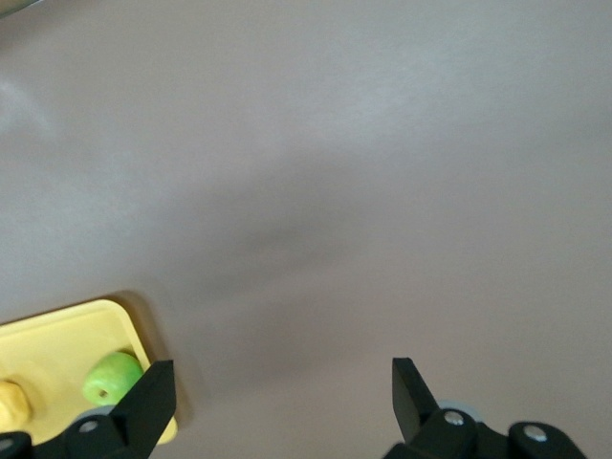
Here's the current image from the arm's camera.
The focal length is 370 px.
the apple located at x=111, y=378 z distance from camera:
53.7 centimeters
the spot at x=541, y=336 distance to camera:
54.6 centimeters
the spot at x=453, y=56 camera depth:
46.1 centimeters
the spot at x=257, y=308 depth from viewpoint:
56.6 centimeters
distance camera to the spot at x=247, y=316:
57.0 centimeters
